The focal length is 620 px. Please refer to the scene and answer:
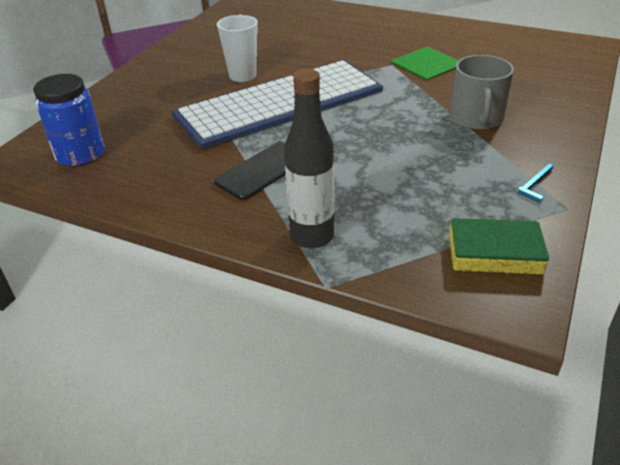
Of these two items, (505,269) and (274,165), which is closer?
(505,269)

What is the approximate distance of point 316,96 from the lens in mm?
693

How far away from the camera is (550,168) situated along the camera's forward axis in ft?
3.032

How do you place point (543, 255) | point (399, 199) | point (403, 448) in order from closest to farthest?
point (543, 255)
point (399, 199)
point (403, 448)

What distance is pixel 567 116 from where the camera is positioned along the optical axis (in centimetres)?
105.0

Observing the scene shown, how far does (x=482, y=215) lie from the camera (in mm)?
855

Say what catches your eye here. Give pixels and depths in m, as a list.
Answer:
- phone [254, 172]: 0.935 m
- hex key [532, 182]: 0.895 m
- cup [239, 46]: 1.129 m
- mug [480, 94]: 0.987 m

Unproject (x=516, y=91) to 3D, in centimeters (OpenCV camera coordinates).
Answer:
(37.4, -25.5, 112.2)

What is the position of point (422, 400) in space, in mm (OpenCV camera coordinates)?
(290, 432, 1596)

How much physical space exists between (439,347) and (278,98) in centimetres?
93.9

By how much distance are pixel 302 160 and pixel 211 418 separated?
1.042 m

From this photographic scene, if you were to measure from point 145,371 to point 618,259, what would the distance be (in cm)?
148.6

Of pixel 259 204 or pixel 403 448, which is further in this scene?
pixel 403 448

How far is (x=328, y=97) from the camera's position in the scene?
3.575 ft

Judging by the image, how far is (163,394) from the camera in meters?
1.633

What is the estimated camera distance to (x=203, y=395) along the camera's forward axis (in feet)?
5.337

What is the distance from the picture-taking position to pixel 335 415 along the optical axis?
5.153ft

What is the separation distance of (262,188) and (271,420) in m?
0.847
